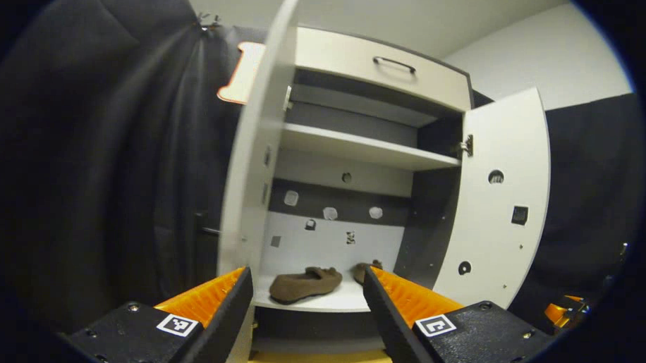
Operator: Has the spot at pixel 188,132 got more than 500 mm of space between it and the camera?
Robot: Yep
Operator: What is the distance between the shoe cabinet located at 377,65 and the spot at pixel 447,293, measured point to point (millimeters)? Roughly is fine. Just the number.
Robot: 639
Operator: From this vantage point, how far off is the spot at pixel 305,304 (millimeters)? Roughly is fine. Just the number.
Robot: 451
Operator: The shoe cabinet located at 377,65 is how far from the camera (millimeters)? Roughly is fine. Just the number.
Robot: 461
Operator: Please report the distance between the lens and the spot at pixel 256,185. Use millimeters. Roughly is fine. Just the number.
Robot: 229
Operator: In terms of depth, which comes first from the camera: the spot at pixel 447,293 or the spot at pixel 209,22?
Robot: spot at pixel 447,293
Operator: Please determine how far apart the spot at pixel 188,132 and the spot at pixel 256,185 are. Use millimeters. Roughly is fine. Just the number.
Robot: 626
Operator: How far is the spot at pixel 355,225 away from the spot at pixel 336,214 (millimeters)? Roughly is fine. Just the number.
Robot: 79
